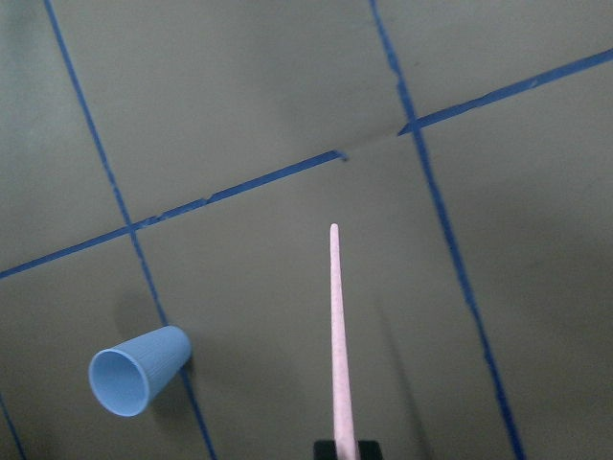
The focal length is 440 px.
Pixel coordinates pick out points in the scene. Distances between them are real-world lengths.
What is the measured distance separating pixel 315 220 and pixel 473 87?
0.213 meters

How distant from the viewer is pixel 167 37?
1.743 ft

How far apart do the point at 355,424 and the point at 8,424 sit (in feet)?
2.046

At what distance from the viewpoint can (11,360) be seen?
0.725 metres

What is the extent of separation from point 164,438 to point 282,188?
0.413 meters

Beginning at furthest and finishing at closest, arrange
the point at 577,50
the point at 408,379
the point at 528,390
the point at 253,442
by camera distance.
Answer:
the point at 253,442, the point at 408,379, the point at 528,390, the point at 577,50

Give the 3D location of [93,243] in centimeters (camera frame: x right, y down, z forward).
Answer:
(-30.2, 2.2, 62.4)

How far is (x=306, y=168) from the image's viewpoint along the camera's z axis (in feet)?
1.639

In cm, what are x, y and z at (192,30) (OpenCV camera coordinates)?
(-13.6, -23.3, 51.9)

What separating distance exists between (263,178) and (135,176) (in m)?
0.185

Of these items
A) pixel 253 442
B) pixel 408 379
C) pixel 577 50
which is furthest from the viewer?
pixel 253 442

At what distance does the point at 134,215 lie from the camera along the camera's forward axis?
1.941ft

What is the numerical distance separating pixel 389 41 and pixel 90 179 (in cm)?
43.0

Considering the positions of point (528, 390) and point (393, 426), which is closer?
point (528, 390)

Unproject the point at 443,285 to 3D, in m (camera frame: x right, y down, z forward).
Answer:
(0.144, 0.060, 0.470)

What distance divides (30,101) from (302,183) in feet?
1.377

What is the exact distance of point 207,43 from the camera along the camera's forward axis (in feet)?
1.690

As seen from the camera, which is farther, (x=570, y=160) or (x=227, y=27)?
(x=227, y=27)

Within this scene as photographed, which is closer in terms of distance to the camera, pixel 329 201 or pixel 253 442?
pixel 329 201

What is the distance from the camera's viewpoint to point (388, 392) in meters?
0.510

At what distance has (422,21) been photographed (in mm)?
434

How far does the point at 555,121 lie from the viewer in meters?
0.410

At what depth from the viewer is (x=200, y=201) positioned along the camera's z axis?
0.554m
